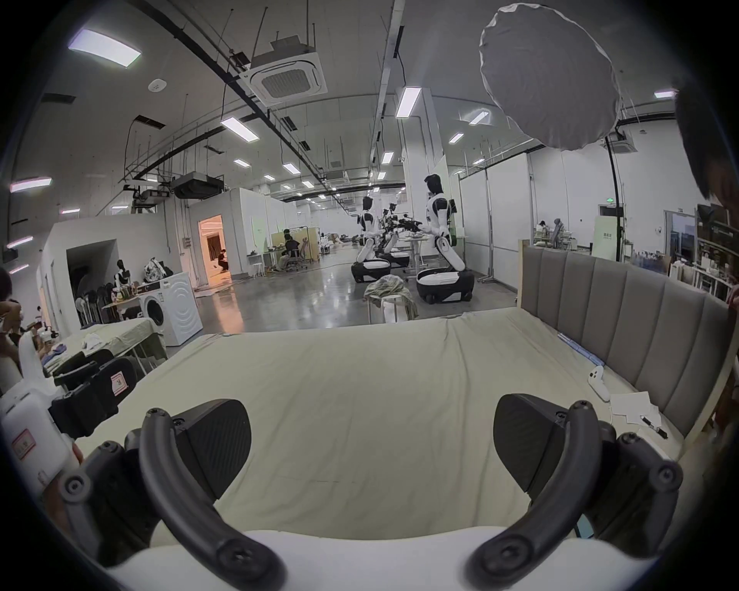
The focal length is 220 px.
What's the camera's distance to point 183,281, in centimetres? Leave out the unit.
208
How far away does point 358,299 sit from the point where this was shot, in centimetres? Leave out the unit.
297
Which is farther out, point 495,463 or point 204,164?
point 204,164
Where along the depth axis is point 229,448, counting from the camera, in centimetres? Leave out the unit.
6
